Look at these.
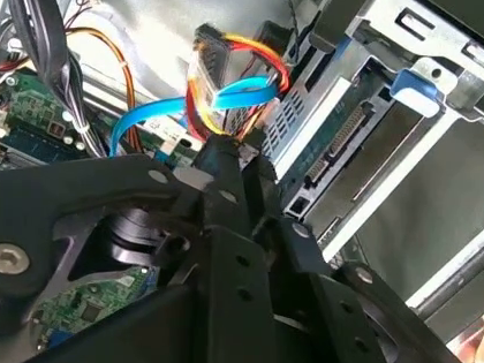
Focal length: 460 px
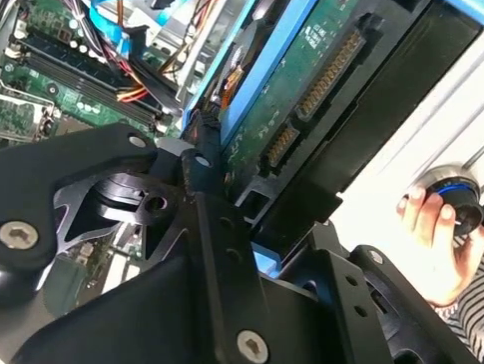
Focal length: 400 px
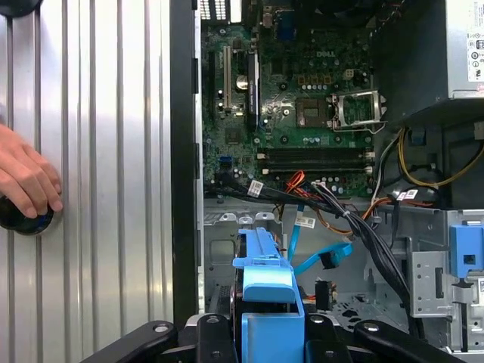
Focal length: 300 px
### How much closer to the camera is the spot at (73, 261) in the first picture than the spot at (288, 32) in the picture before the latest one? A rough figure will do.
28 mm

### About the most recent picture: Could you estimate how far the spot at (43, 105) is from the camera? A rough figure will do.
434 mm

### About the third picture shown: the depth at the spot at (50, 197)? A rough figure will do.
398 mm

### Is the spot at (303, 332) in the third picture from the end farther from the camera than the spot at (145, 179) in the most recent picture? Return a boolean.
false

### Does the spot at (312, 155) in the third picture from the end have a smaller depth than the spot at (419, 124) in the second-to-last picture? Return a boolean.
true

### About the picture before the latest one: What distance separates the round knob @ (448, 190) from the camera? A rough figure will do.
440 mm

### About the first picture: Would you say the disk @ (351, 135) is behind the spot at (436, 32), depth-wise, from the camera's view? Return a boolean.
true

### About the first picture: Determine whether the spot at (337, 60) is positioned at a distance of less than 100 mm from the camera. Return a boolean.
false

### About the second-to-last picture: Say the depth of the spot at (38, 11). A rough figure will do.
336 mm

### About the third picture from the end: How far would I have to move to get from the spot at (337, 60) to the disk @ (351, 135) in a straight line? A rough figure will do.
36 mm

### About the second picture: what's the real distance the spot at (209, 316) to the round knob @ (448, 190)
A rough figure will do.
438 mm

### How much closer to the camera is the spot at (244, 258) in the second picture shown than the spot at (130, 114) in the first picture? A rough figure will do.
125 mm

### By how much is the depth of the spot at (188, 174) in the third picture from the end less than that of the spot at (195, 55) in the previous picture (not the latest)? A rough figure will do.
109 mm

